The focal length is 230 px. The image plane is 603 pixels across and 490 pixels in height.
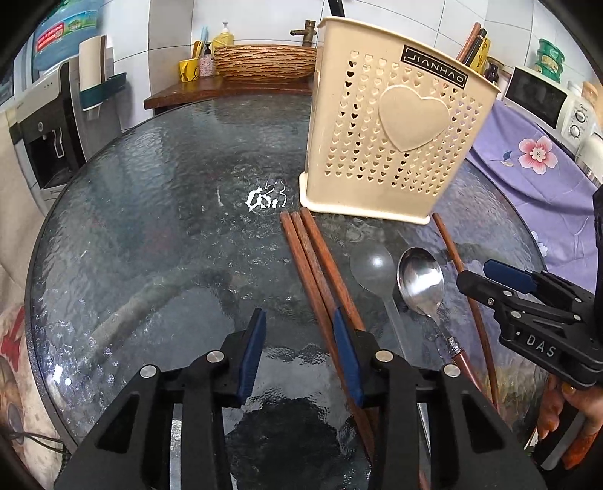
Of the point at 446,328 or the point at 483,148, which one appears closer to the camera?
the point at 446,328

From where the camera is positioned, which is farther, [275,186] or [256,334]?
[275,186]

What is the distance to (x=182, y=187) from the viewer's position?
20.3 centimetres

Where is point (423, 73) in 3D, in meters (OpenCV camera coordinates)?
(0.078, -0.115, 0.098)

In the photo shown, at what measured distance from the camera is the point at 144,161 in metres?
0.235

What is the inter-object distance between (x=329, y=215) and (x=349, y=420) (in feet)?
0.516

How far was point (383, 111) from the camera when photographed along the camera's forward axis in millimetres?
125

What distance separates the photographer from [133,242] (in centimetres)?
15.4

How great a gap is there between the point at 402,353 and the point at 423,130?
15.3 cm

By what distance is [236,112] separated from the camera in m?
0.370

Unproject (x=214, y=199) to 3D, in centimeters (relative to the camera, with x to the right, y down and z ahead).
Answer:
(-7.9, -5.0, 19.7)

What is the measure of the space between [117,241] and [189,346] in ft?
0.393

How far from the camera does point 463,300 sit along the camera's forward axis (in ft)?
0.512

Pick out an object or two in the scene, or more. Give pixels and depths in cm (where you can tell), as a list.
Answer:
- single chopstick [454,252]: 18.2 cm
- cream perforated utensil holder [395,150]: 15.0 cm
- round glass table [151,225]
- microwave [539,94]
- purple flowered cloth [527,170]
- clear plastic spoon [371,268]

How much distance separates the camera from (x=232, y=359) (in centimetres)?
7.8

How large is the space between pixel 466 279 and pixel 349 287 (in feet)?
0.296

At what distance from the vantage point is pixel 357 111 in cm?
12.7
